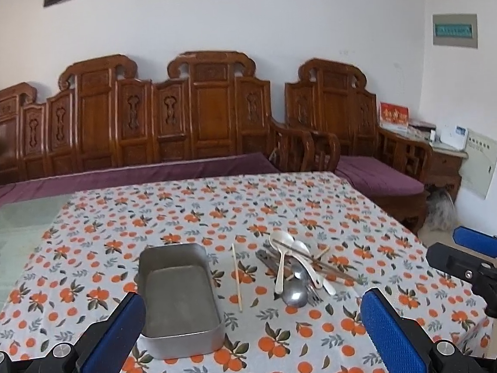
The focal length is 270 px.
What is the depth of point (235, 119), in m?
1.51
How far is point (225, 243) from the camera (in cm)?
59.3
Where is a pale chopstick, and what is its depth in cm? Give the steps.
Pixel: (327, 268)
Edges: (272, 240), (358, 284)
Size in the image = √((358 − 272)² + (284 − 240)²) = 97 px
Real size ≈ 20.1 cm
Depth = focal length × real size / size in the image = 270 × 20.1 / 97 = 55.9 cm
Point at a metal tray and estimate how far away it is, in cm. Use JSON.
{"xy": [185, 325], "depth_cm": 38.5}
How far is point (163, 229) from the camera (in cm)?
63.1
